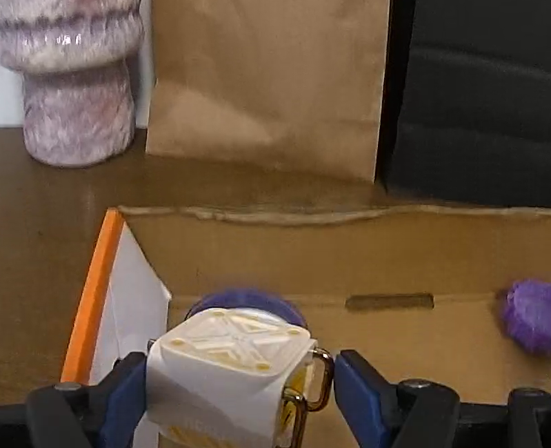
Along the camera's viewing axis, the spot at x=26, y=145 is 433 mm out.
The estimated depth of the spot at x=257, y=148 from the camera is 435 mm.
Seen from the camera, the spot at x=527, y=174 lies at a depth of 406 mm.
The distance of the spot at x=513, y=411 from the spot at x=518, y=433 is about 9 mm.
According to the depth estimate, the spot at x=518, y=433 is 78 mm from the camera.
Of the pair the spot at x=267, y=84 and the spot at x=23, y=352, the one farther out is the spot at x=267, y=84.
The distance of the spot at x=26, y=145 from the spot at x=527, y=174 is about 450 mm.
